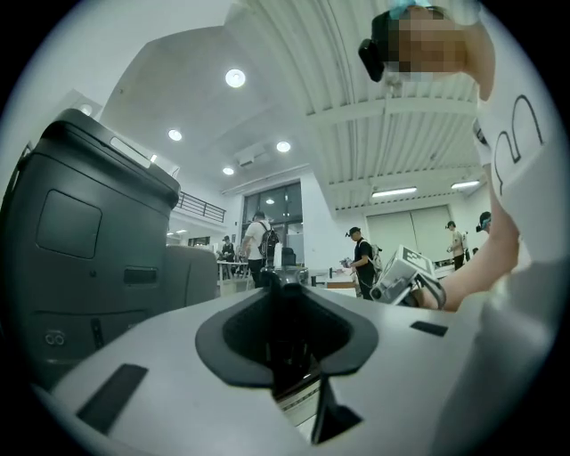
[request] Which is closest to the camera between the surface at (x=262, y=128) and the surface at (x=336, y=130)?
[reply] the surface at (x=336, y=130)
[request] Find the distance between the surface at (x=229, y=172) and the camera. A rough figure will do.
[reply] around 5.3 m
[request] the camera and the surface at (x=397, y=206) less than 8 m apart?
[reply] yes
